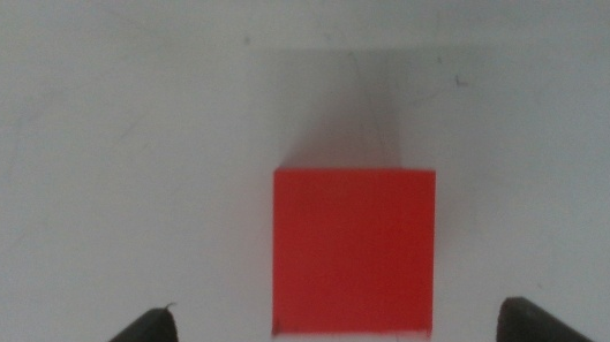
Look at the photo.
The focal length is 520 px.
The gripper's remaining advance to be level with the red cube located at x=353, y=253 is 4 centimeters.
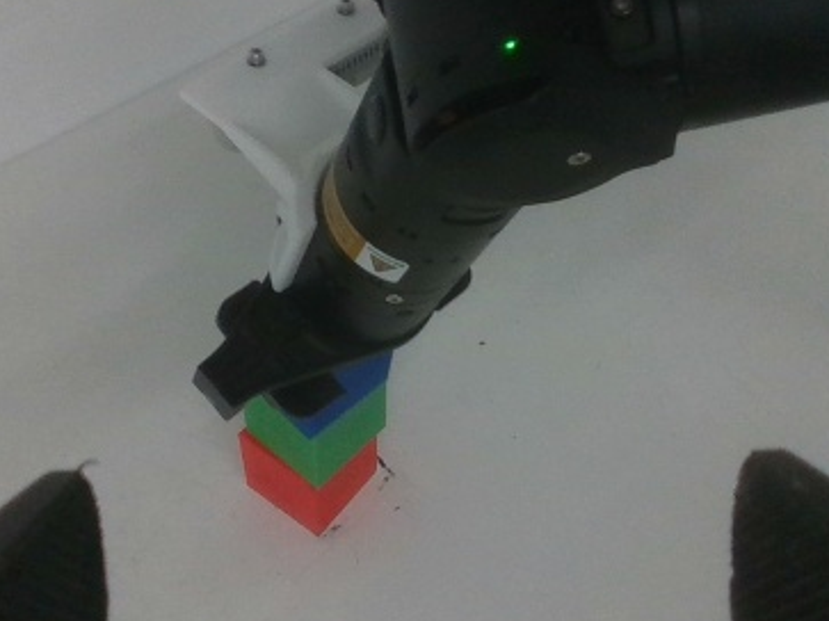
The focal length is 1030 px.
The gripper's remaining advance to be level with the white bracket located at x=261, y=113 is 25 centimeters.
